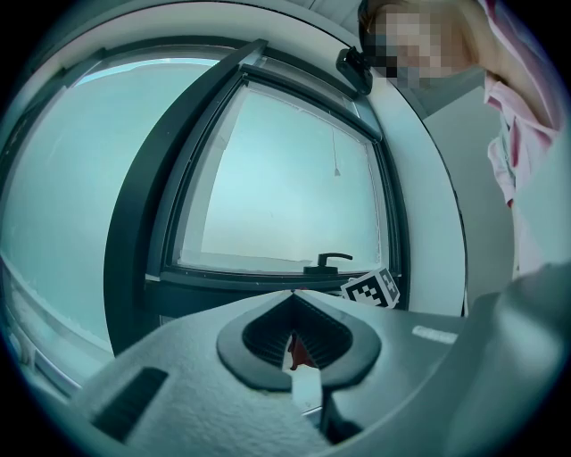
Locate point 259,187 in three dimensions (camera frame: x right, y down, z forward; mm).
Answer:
(-88, -114, 391)

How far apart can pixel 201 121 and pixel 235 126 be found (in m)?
0.157

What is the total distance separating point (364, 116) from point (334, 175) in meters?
0.779

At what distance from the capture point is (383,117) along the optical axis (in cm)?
66.8

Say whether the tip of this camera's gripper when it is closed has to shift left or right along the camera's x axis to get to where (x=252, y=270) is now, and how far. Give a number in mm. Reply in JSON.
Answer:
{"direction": "left", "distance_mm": 102}

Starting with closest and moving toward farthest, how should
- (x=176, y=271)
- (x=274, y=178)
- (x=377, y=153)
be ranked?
(x=176, y=271) < (x=274, y=178) < (x=377, y=153)

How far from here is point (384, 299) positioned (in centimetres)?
16.1

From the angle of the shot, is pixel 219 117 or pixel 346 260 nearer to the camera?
pixel 219 117

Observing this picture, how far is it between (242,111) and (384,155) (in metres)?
0.764

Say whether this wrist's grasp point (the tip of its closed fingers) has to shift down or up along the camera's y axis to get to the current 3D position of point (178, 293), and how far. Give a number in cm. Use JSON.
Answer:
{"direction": "down", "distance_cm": 7.9}

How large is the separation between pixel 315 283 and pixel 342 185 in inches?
16.50

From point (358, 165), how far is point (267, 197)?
54.1 cm

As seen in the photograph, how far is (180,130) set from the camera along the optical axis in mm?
221

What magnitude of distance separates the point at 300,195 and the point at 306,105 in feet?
1.573

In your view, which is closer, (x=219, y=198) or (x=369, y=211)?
(x=219, y=198)

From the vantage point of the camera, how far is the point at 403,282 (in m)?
0.472

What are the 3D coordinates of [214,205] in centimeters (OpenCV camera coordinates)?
(-19.8, -5.3, 33.2)

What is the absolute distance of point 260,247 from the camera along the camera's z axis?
359mm

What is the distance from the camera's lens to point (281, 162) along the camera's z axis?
0.440 m

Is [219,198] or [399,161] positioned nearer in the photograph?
[219,198]

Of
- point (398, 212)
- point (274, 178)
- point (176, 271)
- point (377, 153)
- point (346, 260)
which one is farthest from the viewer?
point (377, 153)

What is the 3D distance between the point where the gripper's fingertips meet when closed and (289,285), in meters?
0.199

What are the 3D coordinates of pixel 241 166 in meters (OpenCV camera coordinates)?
(-0.144, -0.181, 0.380)

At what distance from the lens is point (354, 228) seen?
20.52 inches

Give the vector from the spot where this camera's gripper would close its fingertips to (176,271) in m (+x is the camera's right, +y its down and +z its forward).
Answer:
(-0.235, 0.040, 0.109)

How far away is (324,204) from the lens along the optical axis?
0.476 metres

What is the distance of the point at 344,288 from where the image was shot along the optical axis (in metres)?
0.196
